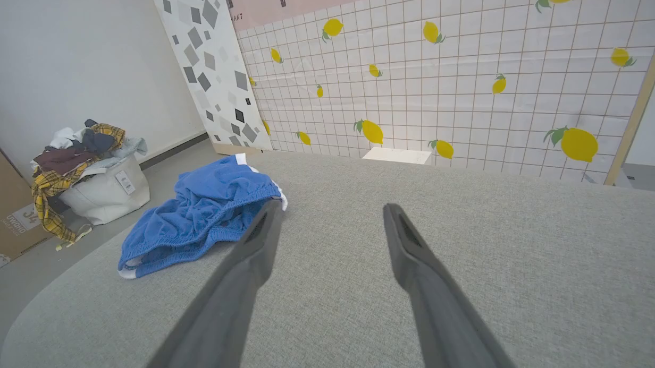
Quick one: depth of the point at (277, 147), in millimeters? 1313 millimeters
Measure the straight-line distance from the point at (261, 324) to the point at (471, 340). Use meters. 0.200 meters
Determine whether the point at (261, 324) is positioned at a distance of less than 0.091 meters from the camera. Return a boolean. False
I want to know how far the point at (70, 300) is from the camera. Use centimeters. 30.0 centimeters
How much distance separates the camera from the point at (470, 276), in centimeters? 21.7 centimeters
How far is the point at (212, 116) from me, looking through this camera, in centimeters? 147.1 centimeters
